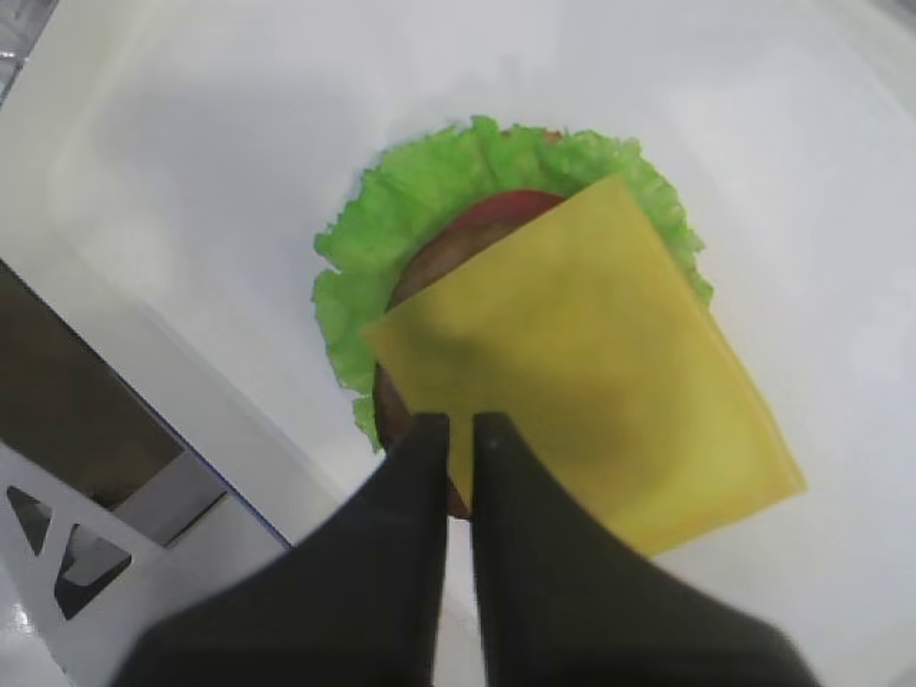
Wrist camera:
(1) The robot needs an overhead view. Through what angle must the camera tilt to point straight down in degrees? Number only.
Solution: 17
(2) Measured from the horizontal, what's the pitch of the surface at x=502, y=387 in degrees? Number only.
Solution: 4
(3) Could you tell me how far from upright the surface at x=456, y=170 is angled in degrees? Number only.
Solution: 79
